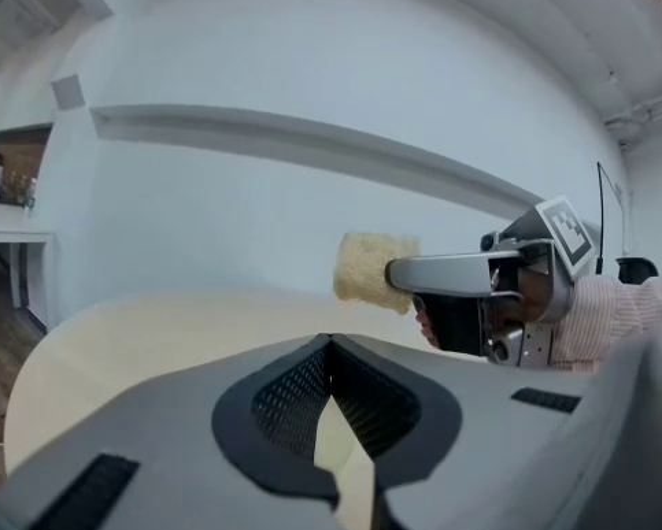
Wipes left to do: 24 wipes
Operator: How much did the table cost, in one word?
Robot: Unknown
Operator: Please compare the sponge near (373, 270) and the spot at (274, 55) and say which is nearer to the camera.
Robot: the sponge near (373, 270)
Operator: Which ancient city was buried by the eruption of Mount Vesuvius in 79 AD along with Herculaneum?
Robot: Pompeii was buried along with Herculaneum.
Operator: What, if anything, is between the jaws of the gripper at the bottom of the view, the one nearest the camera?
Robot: Nothing is held between the jaws of the nearest gripper.
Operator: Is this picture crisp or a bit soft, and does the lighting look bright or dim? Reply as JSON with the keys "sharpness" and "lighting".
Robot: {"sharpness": "a bit soft", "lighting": "bright"}
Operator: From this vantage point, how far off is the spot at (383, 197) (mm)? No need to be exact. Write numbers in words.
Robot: nine hundred thirty-seven millimetres
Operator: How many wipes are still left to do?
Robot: There are 24 wipes left to do.
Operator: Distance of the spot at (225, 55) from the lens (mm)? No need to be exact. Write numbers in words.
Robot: six hundred twenty-six millimetres
